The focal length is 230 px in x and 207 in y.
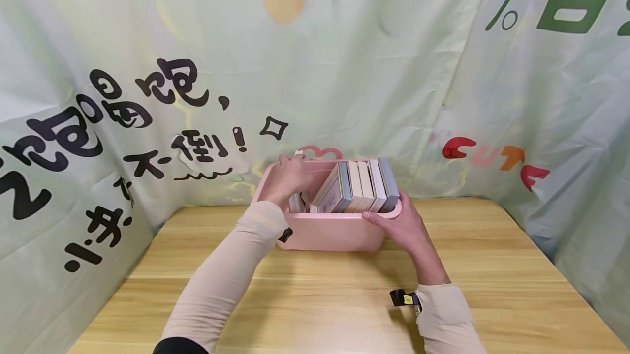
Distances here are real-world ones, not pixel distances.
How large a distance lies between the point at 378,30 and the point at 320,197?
1.432 feet

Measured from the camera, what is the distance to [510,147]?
0.534 m

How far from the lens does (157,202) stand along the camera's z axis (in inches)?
26.43

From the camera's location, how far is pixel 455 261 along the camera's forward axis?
1.711 feet

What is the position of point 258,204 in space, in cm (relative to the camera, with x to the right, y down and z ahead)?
(-8.2, 4.8, 36.5)

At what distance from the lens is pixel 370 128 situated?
21.60 inches

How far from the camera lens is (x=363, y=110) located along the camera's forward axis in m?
0.513

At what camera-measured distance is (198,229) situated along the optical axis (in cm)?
68.4

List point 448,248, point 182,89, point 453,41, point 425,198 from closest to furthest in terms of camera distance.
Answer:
point 453,41, point 182,89, point 448,248, point 425,198

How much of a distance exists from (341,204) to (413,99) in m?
0.286

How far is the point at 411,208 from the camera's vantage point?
1.469 feet

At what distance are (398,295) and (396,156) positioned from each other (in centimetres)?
35.4

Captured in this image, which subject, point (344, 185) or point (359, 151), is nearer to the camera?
point (344, 185)

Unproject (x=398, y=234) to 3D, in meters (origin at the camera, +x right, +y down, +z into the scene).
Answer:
(0.153, 0.111, 0.403)

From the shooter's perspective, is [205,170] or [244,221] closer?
[244,221]

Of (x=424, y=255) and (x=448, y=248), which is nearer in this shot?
(x=424, y=255)

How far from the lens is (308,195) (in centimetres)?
68.6

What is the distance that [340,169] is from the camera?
0.569 metres

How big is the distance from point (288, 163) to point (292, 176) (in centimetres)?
5.7

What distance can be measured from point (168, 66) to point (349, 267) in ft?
2.003

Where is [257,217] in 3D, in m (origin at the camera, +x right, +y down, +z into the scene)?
(-0.083, 0.070, 0.359)

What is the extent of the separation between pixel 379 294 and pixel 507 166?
1.531 feet

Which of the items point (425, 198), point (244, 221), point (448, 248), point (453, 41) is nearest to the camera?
point (244, 221)
